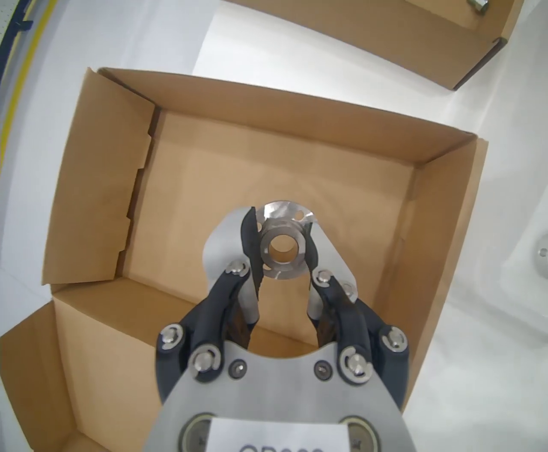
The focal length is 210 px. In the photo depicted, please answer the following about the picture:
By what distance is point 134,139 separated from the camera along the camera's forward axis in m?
0.209

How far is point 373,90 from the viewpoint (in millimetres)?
194

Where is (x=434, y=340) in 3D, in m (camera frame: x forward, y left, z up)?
(0.195, -0.164, -0.114)

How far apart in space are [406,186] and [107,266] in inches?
12.70

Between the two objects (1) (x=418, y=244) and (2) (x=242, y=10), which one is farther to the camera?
(2) (x=242, y=10)

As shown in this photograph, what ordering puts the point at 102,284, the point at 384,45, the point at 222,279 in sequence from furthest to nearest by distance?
the point at 102,284, the point at 384,45, the point at 222,279

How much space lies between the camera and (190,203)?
0.741 feet

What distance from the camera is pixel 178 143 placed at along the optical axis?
22.6cm

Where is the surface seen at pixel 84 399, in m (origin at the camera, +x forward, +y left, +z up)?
(0.202, 0.206, -0.190)

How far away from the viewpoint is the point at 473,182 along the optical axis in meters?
0.126

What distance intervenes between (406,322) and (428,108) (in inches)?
7.73

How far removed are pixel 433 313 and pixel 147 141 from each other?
30.2 cm

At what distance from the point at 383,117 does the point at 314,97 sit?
0.050m

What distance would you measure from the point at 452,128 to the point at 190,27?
30.3 cm

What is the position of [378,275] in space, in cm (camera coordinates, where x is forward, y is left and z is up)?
(19.9, -10.5, -4.8)

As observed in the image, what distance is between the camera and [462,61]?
149mm

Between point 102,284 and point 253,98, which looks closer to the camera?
point 253,98

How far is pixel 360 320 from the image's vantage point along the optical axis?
0.238ft

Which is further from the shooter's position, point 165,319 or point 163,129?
point 163,129

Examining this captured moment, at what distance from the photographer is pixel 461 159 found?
0.453 feet

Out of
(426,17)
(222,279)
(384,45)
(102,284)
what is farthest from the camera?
(102,284)

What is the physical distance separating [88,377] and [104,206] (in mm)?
176

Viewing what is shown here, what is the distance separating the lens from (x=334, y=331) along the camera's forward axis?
7.4cm
